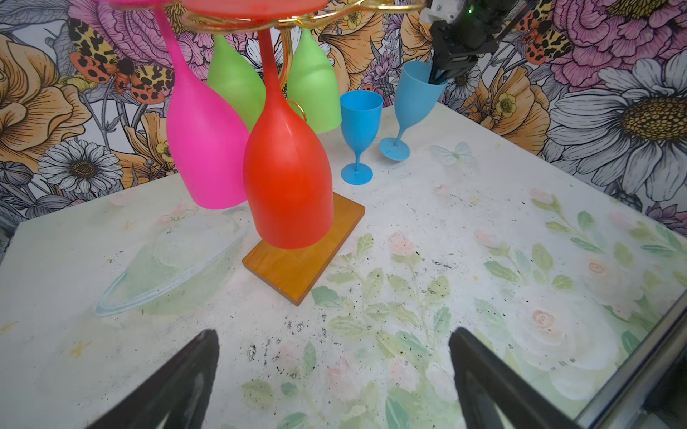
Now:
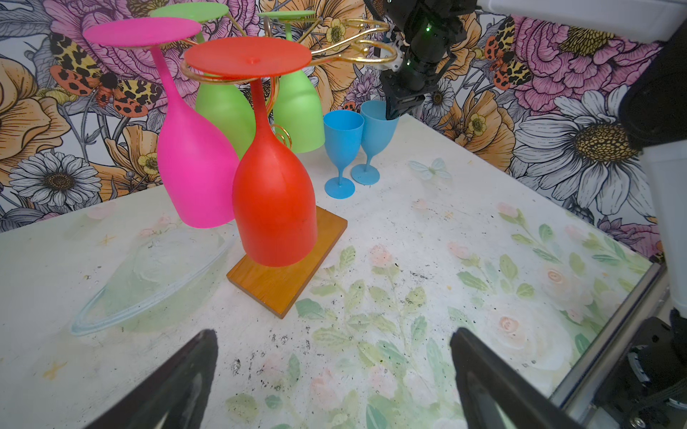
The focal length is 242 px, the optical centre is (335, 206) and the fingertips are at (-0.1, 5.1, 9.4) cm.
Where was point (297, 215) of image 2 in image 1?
[312, 191]
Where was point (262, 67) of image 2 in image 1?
[271, 11]
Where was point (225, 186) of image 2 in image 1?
[236, 164]
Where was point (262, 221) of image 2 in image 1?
[274, 198]
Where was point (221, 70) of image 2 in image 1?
[223, 11]
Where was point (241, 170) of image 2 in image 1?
[251, 143]
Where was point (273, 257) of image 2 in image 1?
[287, 238]
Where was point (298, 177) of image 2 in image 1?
[312, 150]
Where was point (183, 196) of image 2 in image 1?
[194, 174]
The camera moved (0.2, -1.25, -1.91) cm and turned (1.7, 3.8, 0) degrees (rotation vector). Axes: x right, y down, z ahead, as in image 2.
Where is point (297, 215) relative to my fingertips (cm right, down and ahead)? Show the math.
Match in image 1: (312, 191)
Lens distortion: small, but non-square pixels can throw off triangulation
Depth by eye ≈ 21.1 cm
Right of the camera = (x − centre x) × depth ÷ focal length = (297 − 335) × 21.1 ÷ 242 = -3.3 cm
Down from the camera = (y − centre y) × depth ÷ focal length = (215 − 206) × 21.1 ÷ 242 = 0.8 cm
Offset = (right, down, depth) − fingertips = (-3.3, 0.8, 21.1) − (-0.1, 5.1, 9.4) = (-3.2, -4.3, 11.7) cm
Is that point where the fingertips would close? no
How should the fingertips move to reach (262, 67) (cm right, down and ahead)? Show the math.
Match in image 1: (271, 11)
Lens distortion: small
Without the rotation = (271, 11) rotated by (-1.7, -3.8, 0) degrees = (255, 19)
Shift in y = 19 − 67 = -48 px
Pixels from centre = 19 − 206 = -187 px
Depth = (focal length × move down − pixels from centre × move ahead) ÷ shift = (242 × (-1.25) − (-187) × (-1.91)) ÷ (-48) = (-302.5 − 357.17) ÷ (-48) = -659.67 ÷ (-48) = 13.7 cm
Right of the camera ≈ -4.1 cm
Down from the camera ≈ -7.4 cm
Offset = (right, down, depth) − fingertips = (-4.1, -7.4, 13.7) − (-0.1, 5.1, 9.4) = (-4.0, -12.5, 4.3) cm
Is that point where the fingertips would close? no
